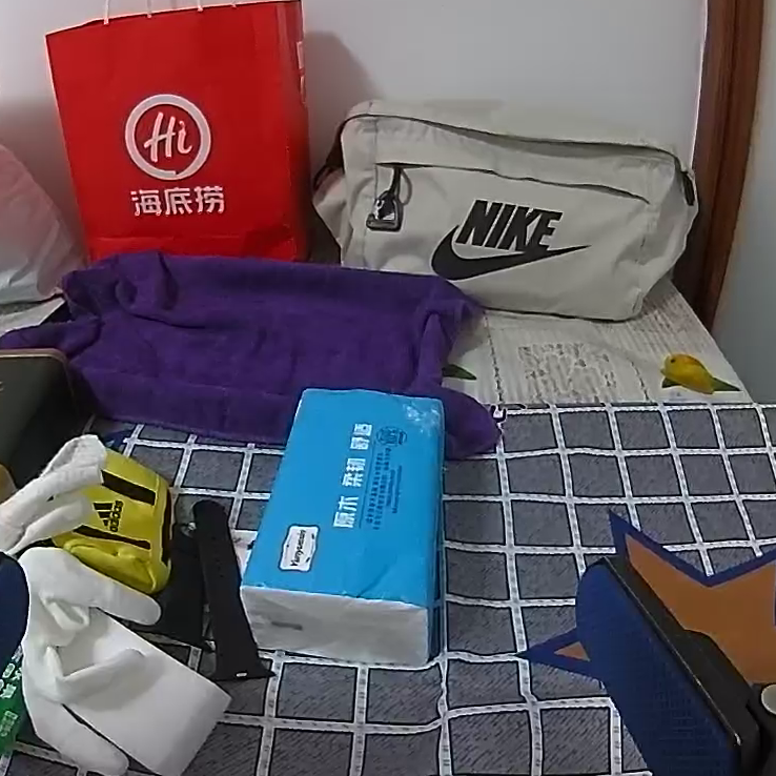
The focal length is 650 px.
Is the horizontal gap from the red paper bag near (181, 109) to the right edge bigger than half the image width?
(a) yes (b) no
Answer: (a)
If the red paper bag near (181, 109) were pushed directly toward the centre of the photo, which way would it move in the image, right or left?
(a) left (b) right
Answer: (b)
